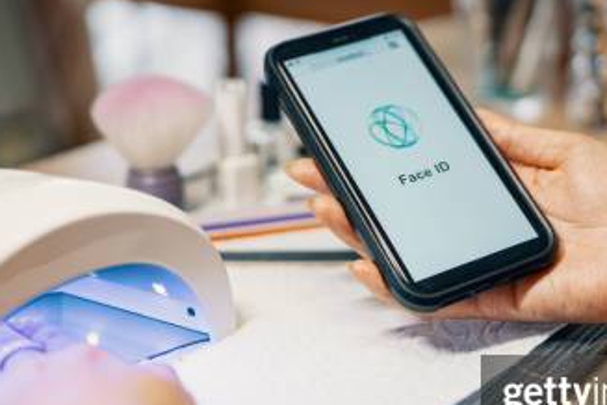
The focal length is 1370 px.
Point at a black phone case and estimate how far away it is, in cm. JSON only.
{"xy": [368, 223], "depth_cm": 62.3}
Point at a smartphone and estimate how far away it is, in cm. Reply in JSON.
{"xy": [407, 160], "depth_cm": 64.8}
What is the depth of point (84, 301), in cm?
63.7
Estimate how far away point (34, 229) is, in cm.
53.6
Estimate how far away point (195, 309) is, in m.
0.626
